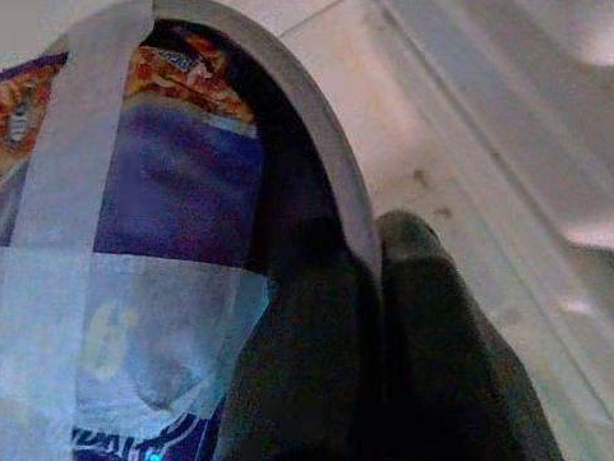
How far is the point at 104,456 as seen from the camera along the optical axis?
3.75 inches

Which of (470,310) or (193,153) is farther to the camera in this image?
(193,153)

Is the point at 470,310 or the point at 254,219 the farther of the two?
the point at 254,219

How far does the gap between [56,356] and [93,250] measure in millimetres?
21

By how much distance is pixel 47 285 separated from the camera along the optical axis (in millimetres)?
103

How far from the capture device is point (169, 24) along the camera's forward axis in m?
0.118

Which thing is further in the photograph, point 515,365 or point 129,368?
point 129,368

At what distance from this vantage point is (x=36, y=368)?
0.329 ft

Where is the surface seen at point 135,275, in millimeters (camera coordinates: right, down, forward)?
(-32, 8, 100)

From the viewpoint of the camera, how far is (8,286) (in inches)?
4.19

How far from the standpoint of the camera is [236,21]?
0.117 meters

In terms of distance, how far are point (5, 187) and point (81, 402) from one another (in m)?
0.051

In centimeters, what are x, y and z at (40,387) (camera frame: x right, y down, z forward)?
(-5.0, 2.9, 9.9)

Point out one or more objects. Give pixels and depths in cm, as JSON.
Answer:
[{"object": "taped bowl", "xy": [132, 266], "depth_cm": 10.0}]

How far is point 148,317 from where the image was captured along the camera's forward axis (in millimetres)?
98

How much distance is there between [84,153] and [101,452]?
58 millimetres

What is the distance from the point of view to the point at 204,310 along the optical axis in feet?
0.325
